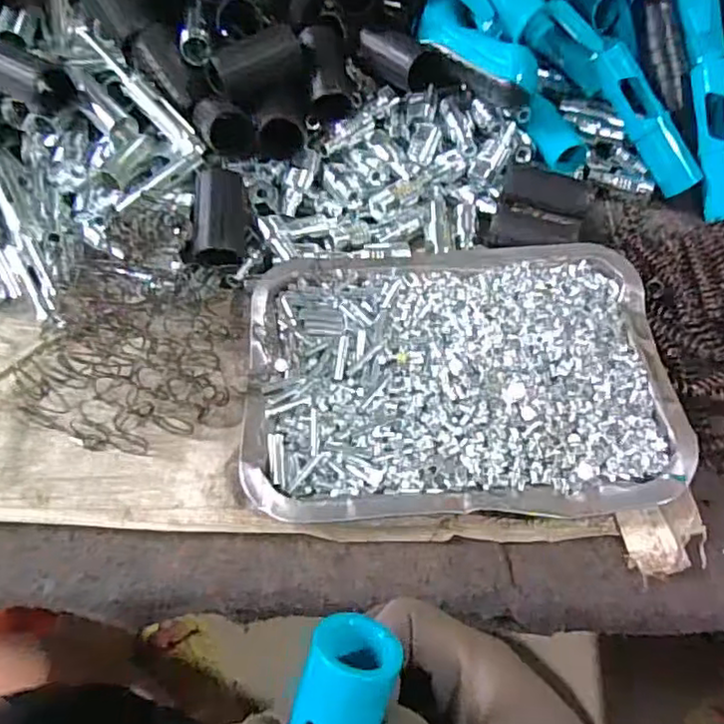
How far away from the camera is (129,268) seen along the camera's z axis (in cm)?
42.3

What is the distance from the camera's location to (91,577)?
349mm

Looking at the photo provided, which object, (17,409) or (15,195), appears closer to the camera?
(17,409)

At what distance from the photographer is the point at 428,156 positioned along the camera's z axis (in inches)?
19.71

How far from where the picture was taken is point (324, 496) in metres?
0.362

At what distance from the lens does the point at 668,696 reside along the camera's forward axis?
0.833 m

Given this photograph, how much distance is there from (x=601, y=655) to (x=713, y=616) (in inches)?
23.57

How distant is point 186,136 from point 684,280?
1.191 ft

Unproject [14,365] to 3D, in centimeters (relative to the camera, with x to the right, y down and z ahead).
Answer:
(-21.9, 0.2, 41.9)

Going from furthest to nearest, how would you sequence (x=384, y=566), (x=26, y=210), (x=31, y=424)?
(x=26, y=210) → (x=31, y=424) → (x=384, y=566)

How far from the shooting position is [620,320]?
412 millimetres

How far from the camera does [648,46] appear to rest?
1.663 ft

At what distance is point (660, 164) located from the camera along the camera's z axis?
49.4cm

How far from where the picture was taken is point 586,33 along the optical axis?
0.489m

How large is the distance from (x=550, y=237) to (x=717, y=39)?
0.725 feet

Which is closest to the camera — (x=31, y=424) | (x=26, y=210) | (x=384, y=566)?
(x=384, y=566)

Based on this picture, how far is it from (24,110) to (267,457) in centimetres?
35.3

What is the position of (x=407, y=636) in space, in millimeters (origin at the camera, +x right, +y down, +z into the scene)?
(18, 110, 258)

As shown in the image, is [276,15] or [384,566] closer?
[384,566]

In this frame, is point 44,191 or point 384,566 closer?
point 384,566

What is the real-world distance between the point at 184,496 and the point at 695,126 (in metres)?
0.465

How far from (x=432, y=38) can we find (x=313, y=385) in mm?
295

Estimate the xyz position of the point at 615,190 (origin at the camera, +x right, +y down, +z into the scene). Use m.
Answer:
(0.205, -0.138, 0.514)
